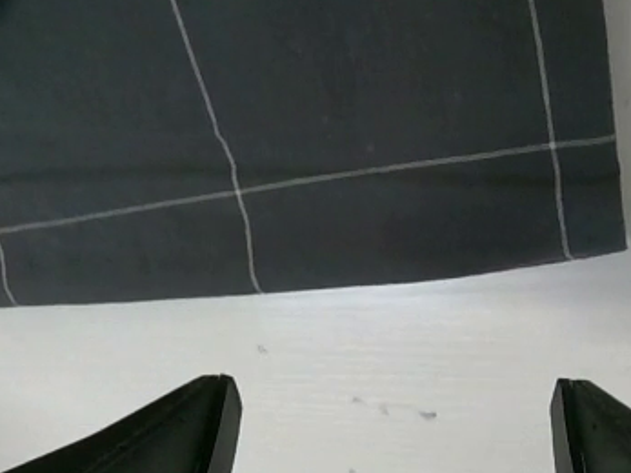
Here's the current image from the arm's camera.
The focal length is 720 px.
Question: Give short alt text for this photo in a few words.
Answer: Dark cloth with pale crossing lines, near open gripper

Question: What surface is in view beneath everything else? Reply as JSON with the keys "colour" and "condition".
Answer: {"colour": "white", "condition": "a few small dark marks"}

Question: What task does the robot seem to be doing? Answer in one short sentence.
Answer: The gripper may be about to fold or move a dark cloth, but the photo doesn't make this certain.

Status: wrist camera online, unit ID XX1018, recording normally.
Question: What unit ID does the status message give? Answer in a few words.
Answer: XX1018

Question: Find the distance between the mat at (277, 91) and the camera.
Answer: roughly 206 millimeters

